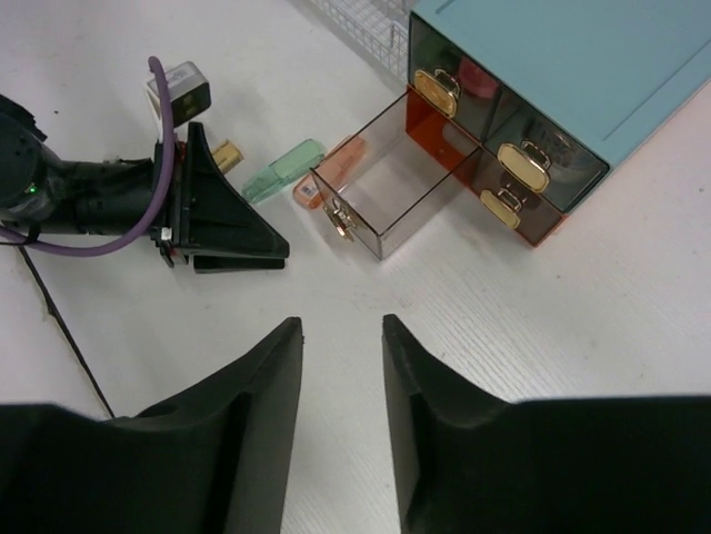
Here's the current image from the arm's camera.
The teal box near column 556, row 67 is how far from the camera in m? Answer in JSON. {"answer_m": 0.263}
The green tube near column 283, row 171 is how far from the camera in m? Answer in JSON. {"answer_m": 0.412}
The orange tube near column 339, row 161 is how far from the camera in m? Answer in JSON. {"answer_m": 0.408}
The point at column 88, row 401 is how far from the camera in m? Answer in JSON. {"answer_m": 0.376}
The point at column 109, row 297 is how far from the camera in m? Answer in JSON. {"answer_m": 0.402}
